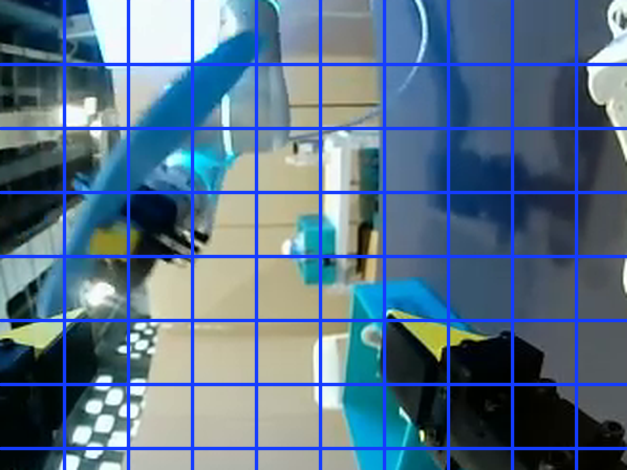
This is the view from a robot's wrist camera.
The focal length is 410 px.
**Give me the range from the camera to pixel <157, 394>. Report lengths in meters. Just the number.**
2.46

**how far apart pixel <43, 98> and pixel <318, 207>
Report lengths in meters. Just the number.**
4.77

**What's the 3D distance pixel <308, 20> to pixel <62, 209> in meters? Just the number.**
5.30

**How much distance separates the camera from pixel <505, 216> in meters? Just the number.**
0.50

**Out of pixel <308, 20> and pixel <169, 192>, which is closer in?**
pixel <169, 192>

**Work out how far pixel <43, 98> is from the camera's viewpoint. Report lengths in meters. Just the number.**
4.65

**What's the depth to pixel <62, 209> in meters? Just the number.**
5.44

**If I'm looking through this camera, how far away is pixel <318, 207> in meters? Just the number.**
2.54

